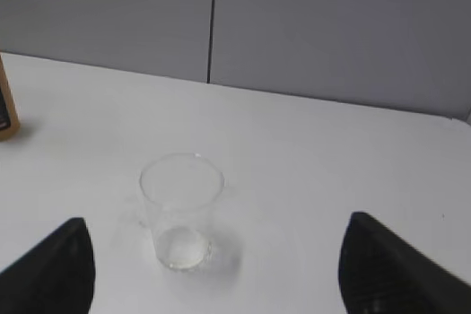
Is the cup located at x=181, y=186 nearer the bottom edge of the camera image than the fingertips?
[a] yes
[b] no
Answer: [b] no
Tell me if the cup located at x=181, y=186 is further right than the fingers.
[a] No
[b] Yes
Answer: [a] No
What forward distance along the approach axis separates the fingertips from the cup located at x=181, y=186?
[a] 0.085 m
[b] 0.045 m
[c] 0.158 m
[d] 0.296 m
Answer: [d] 0.296 m
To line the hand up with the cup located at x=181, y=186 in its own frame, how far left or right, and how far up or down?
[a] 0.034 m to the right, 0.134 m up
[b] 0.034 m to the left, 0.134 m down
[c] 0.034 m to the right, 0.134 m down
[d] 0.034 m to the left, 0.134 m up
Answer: [b] 0.034 m to the left, 0.134 m down
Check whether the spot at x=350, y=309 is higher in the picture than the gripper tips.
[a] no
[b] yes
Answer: [a] no
